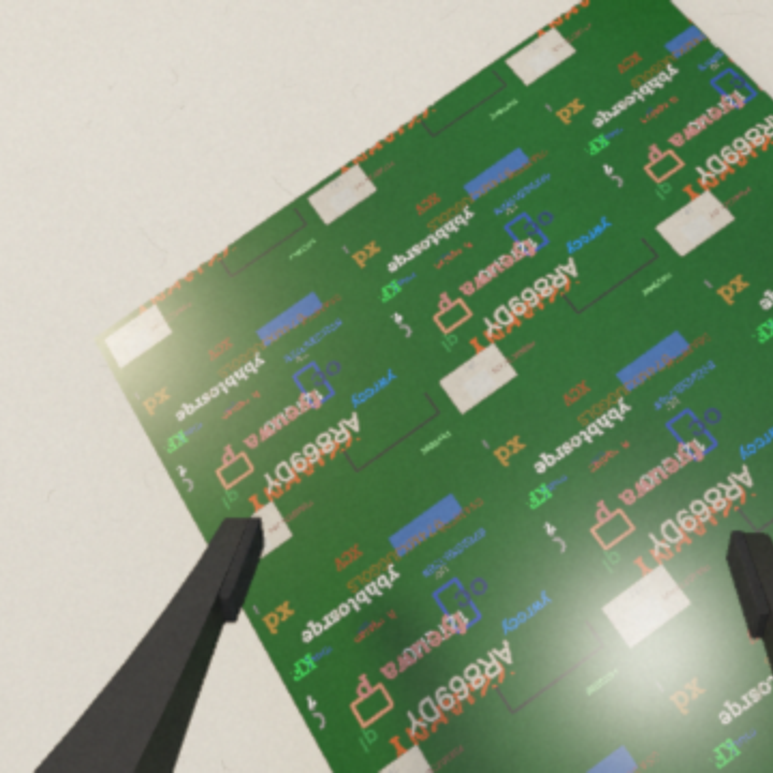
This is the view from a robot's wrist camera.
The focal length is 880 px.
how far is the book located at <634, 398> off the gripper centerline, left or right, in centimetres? 2.5 centimetres right
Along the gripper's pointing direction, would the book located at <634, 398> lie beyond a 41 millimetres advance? no
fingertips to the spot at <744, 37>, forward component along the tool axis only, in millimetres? about 95 millimetres
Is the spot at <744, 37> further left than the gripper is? no
